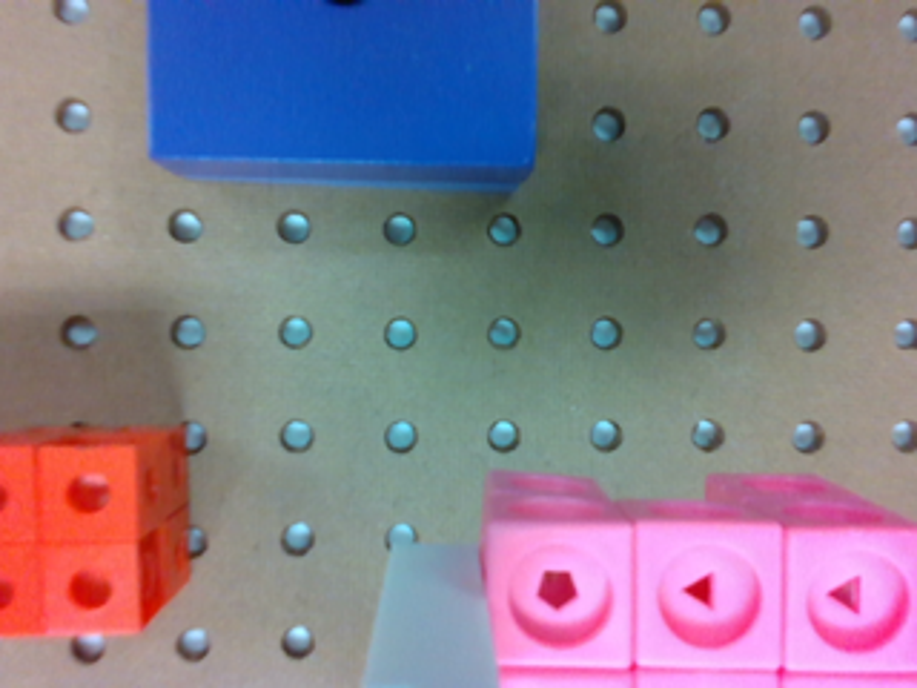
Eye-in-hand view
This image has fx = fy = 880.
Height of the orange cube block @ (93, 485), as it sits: 38 millimetres
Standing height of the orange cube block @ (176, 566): 20 millimetres
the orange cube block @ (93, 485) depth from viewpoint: 180 millimetres
